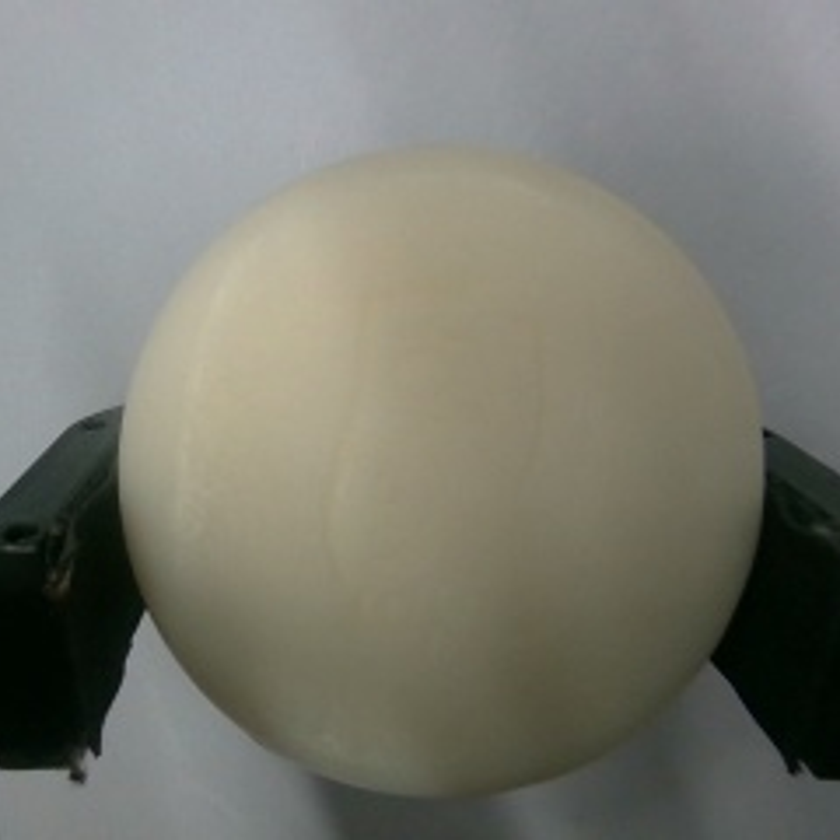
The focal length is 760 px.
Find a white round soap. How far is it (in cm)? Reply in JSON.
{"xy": [442, 449], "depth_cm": 5.9}
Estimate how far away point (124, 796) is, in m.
0.117
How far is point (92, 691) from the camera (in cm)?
6.8
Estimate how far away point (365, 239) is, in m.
0.061
